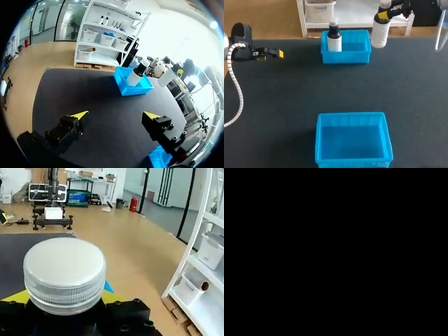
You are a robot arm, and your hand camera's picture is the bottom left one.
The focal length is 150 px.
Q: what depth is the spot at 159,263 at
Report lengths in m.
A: 2.331
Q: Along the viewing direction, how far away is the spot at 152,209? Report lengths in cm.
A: 406.5
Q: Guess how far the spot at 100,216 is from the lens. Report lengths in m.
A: 3.573
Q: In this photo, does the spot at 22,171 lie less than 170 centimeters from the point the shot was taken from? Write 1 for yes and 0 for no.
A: 0
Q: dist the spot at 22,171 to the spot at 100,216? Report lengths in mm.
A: 2510
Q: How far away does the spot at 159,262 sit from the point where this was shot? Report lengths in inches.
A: 93.4
